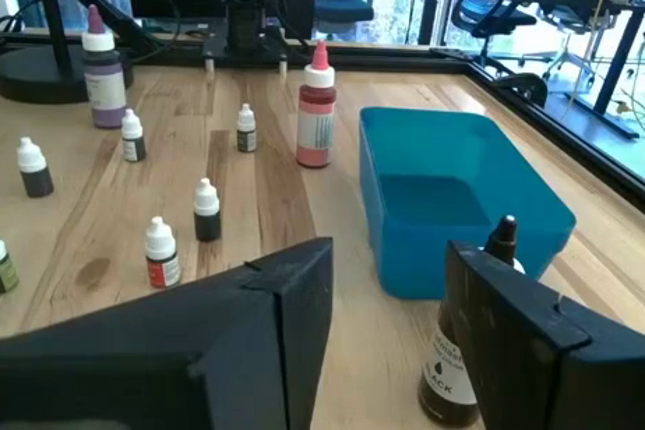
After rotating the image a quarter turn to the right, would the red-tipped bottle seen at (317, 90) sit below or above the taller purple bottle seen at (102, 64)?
Below.

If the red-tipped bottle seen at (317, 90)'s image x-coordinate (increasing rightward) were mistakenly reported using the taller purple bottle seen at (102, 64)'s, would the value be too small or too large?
Too small.

